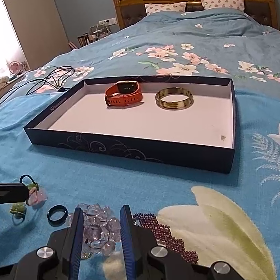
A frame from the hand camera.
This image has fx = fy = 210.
camera-to-surface at (250, 42) distance: 101 centimeters
camera-to-surface at (1, 46) distance: 206 centimeters
camera-to-surface at (187, 4) distance: 177 centimeters
camera-to-surface at (108, 277) distance: 13 centimeters
camera-to-surface at (35, 191) distance: 21 centimeters
camera-to-surface at (254, 105) distance: 29 centimeters
